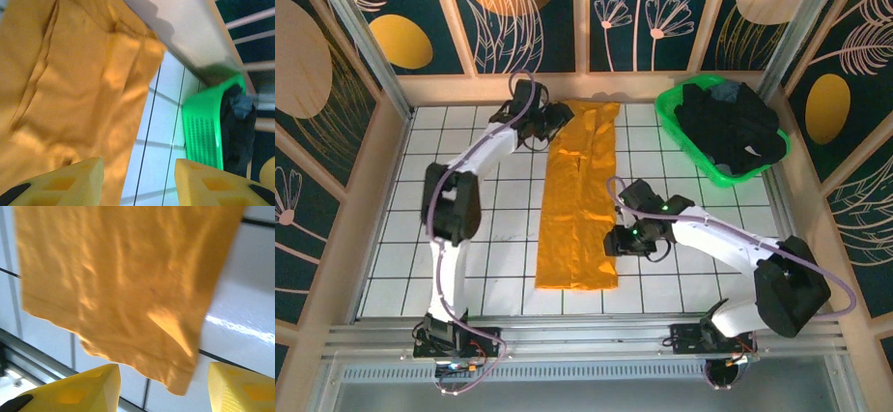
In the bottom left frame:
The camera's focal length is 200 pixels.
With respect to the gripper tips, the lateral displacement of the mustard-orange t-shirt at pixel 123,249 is 3.0 cm left.
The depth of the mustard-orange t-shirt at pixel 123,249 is 16.0 cm.
